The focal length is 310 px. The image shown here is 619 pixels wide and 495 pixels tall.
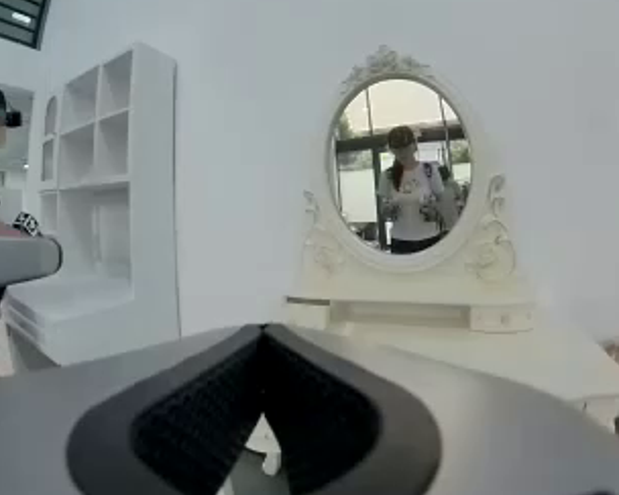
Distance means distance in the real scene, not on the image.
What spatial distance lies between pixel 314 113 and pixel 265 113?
0.688ft

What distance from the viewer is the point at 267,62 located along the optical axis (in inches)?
41.96

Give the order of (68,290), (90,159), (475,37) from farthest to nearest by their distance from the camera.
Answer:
(90,159), (68,290), (475,37)

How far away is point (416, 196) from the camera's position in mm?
952

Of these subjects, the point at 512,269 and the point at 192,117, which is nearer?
the point at 512,269

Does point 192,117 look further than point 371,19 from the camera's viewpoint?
Yes

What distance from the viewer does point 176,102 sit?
1291 millimetres

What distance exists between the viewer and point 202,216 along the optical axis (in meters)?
1.306

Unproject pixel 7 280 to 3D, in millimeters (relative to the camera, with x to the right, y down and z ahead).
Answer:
(-162, 28, 125)

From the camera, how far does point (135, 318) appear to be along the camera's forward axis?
1.200 meters

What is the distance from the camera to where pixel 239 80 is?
3.706 feet

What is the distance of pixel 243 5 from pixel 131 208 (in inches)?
40.99

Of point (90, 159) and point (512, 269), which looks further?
point (90, 159)

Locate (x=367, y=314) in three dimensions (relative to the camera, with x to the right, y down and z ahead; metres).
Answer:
(0.181, 0.211, 0.992)

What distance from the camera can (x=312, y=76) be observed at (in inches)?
39.63

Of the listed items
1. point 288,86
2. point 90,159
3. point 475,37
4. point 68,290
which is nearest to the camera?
point 475,37

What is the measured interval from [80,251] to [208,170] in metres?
1.040

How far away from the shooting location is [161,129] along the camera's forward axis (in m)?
1.240

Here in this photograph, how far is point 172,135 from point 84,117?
2.136 feet

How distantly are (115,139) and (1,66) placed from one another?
2.314m

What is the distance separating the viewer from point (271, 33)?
103.8cm

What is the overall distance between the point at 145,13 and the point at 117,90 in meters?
0.654

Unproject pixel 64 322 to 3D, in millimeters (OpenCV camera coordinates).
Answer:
(-841, 313, 906)
